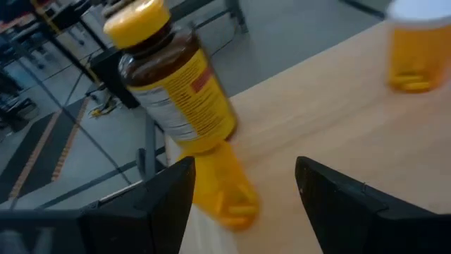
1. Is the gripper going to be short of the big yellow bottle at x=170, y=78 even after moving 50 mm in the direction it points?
yes
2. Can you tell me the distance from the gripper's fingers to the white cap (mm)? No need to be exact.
roughly 156 mm
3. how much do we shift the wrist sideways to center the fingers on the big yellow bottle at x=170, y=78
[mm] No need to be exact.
left 52 mm
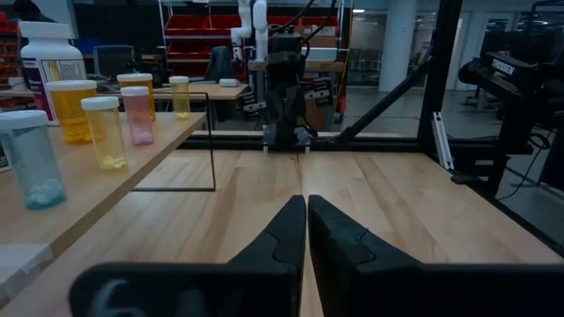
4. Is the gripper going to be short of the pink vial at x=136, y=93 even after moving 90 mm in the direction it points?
yes
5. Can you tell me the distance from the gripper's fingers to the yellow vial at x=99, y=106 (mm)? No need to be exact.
roughly 206 mm
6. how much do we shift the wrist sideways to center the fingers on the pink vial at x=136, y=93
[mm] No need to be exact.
left 165 mm
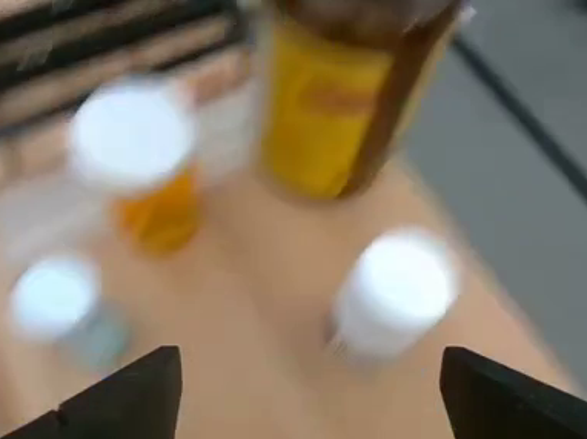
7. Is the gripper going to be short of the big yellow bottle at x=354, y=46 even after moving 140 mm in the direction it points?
no
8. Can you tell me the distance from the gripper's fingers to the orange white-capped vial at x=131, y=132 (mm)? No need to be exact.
roughly 118 mm
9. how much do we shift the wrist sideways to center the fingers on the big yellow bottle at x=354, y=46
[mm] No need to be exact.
right 15 mm
